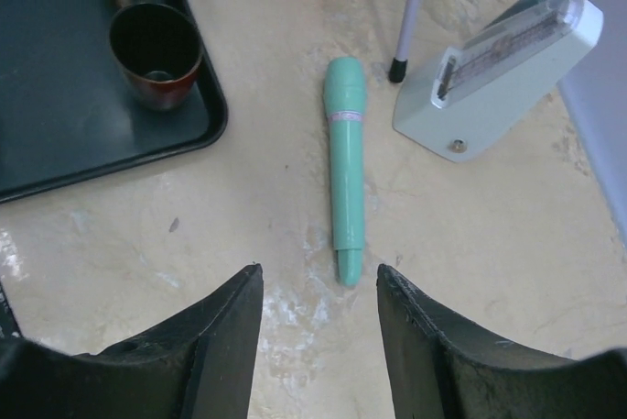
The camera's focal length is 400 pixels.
If the gripper's fingertips are the origin and the axes are the camera's (x forward, y left, z up), what are the brown mug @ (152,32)'s coordinates in mm?
[177, 139, 185]

